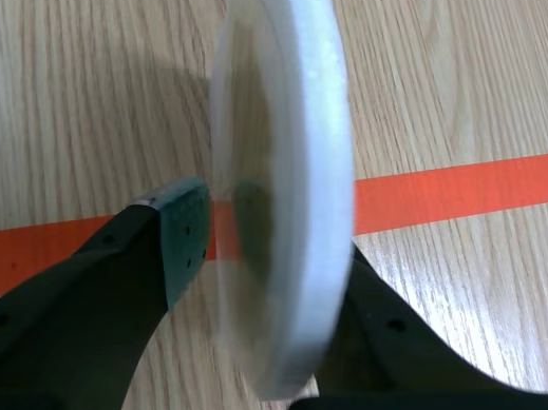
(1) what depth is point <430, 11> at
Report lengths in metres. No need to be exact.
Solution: 0.17 m
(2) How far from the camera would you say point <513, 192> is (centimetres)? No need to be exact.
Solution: 17 cm
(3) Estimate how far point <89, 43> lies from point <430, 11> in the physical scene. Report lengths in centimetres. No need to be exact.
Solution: 14 cm
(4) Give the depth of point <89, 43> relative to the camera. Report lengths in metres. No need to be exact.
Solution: 0.14 m
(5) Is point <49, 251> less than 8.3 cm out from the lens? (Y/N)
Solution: N
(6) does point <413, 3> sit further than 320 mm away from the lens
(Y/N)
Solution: N
